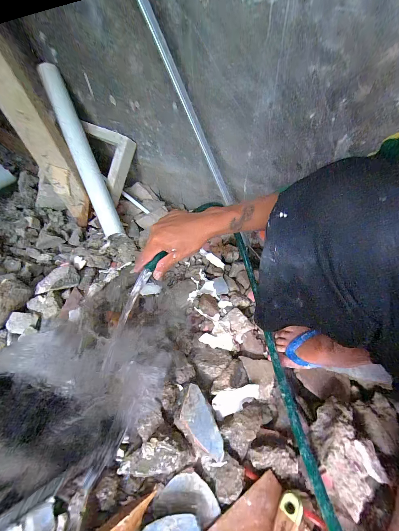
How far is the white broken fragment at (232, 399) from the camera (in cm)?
47.3
